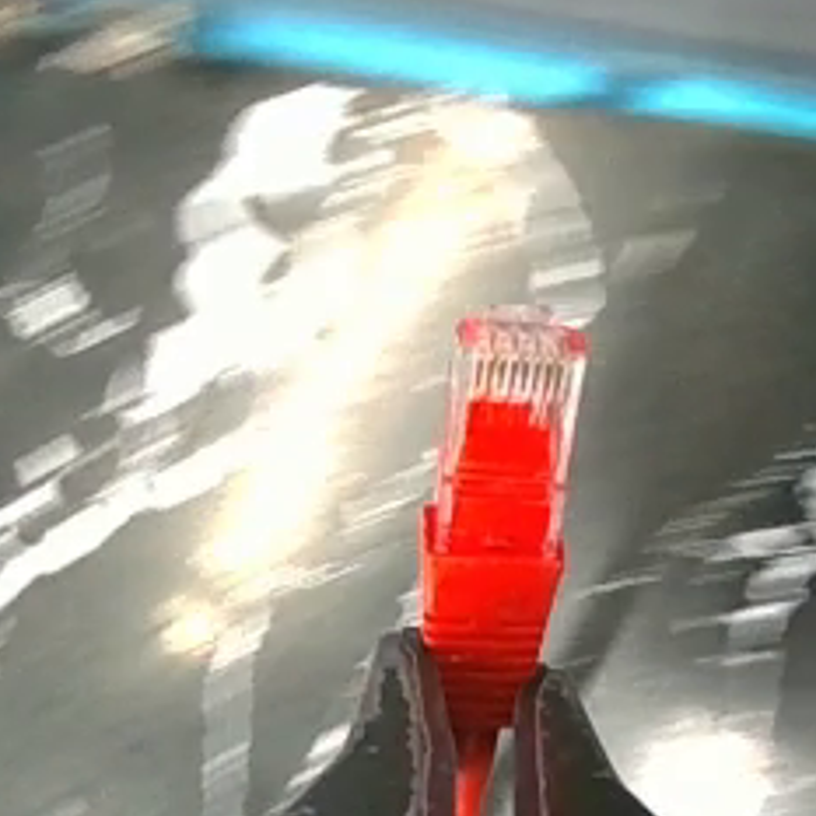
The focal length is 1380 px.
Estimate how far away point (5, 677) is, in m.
0.240
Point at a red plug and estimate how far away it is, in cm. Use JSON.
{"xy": [520, 362], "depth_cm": 11.7}
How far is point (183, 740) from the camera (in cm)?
23.1
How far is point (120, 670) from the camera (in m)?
0.232
